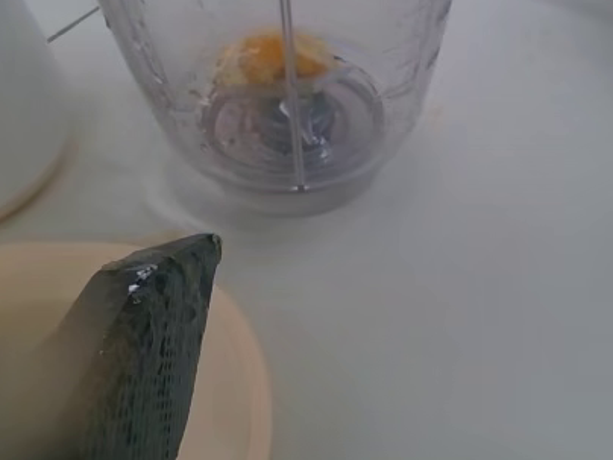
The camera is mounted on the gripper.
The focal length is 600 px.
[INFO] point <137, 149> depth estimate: 26cm.
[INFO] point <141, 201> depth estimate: 24cm.
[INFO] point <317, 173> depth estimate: 23cm.
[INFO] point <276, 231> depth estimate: 23cm.
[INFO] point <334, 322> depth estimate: 20cm.
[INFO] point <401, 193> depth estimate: 23cm.
